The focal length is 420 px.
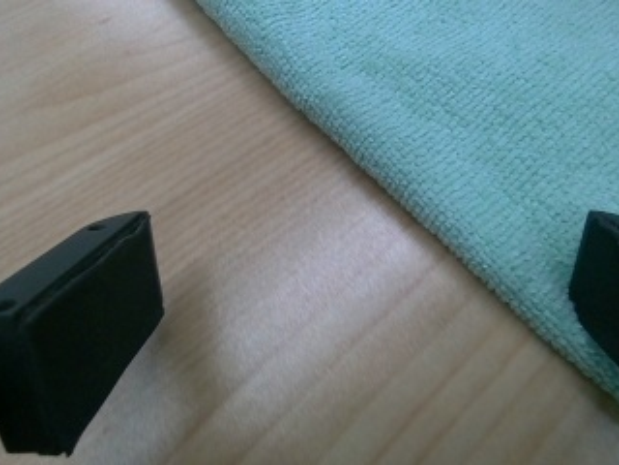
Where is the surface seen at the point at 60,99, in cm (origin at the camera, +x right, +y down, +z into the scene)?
(-7.6, -4.1, 13.4)

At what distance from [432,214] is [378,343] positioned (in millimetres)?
32

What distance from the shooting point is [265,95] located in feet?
0.416

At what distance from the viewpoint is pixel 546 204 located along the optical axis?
0.092 meters

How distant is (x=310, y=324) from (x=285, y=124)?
5.8 cm

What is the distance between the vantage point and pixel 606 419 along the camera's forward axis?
0.276 ft

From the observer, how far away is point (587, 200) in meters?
0.091

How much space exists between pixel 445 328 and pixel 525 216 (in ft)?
0.102

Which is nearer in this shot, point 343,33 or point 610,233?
point 610,233

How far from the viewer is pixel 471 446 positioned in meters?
0.085

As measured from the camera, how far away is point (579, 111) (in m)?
0.100

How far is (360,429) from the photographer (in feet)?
0.292

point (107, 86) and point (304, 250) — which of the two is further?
point (107, 86)

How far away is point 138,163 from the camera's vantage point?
0.122 m

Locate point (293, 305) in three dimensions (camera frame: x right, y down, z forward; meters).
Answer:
(-0.004, 0.017, 0.101)

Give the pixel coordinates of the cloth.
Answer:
(529, 126)

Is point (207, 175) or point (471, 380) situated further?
point (207, 175)

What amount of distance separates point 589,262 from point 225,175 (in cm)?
8.9
